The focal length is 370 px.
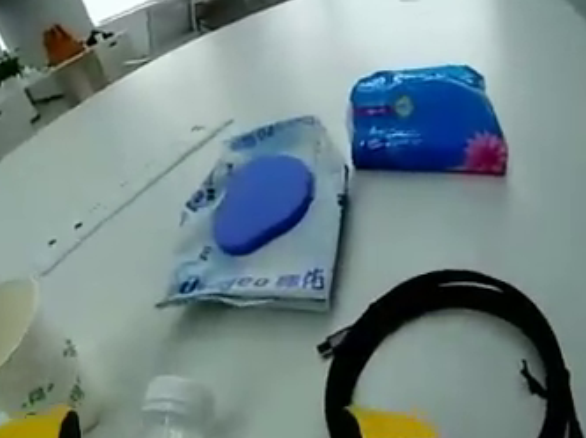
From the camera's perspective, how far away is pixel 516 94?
380 mm

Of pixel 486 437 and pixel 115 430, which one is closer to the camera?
pixel 486 437

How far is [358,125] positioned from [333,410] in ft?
0.729

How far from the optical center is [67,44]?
2884 millimetres

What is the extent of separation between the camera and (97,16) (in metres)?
3.824

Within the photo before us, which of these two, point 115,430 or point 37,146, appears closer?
point 115,430

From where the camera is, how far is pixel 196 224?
0.285 metres

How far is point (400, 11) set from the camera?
0.851m

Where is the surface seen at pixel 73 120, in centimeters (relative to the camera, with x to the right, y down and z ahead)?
(-54.9, -26.4, 81.8)

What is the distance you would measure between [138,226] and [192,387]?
0.734 ft

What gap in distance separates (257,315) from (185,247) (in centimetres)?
7.8

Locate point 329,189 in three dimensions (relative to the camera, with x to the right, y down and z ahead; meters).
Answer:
(0.027, -0.021, 0.271)

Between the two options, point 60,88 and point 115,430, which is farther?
point 60,88

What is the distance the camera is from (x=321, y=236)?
0.240 metres

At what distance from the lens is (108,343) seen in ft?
0.749

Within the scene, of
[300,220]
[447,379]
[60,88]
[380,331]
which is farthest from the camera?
[60,88]

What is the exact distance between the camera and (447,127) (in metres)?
0.276

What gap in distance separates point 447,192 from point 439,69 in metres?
0.111

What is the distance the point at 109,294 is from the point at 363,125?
24.8 cm

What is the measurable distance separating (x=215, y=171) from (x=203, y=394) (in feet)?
0.742

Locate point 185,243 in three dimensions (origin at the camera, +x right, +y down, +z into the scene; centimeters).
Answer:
(-7.8, 1.8, 26.5)

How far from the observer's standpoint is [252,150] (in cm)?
34.9

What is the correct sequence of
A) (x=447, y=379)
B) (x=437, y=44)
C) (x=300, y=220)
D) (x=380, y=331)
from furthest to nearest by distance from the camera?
(x=437, y=44) > (x=300, y=220) > (x=380, y=331) > (x=447, y=379)
